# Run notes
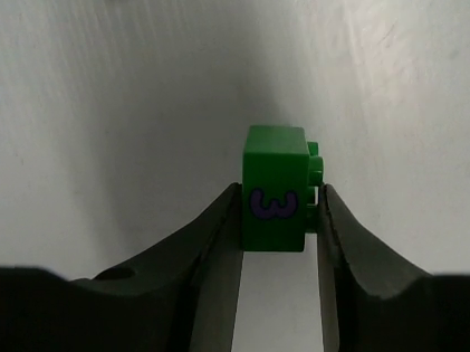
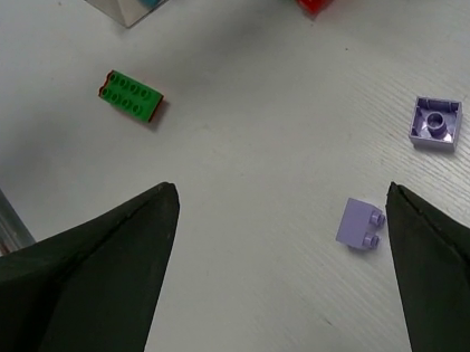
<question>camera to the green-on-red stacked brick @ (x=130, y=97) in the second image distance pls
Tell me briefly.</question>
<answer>About 42.0 centimetres.</answer>
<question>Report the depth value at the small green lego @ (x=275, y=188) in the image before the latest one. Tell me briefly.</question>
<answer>Maybe 12.7 centimetres.</answer>
